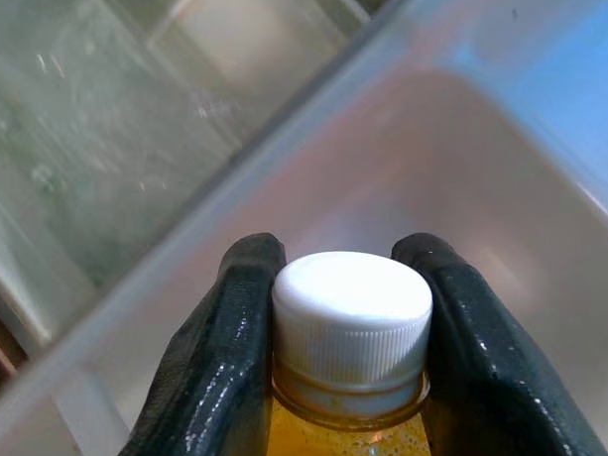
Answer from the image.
lens-to-surface at 442,299 distance: 6.8 cm
lens-to-surface at 252,248 distance: 8.2 cm
lens-to-surface at 301,391 distance: 6.7 cm
lens-to-surface at 415,264 distance: 7.9 cm
lens-to-surface at 462,330 distance: 6.2 cm
